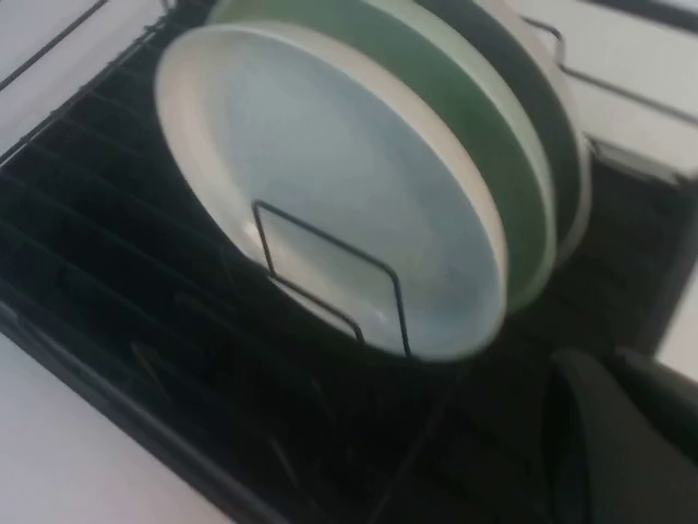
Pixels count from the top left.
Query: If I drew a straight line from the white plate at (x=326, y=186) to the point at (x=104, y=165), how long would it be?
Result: 21 cm.
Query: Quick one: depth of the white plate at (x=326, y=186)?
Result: 31 cm.
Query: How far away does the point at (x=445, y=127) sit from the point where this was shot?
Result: 24 cm.
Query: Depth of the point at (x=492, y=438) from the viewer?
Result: 32 cm.
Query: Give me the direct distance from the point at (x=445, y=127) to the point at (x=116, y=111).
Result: 32 cm.
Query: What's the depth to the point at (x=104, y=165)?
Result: 45 cm.
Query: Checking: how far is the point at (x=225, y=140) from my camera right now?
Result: 33 cm.
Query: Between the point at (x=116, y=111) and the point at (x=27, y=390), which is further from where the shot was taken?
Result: The point at (x=116, y=111).
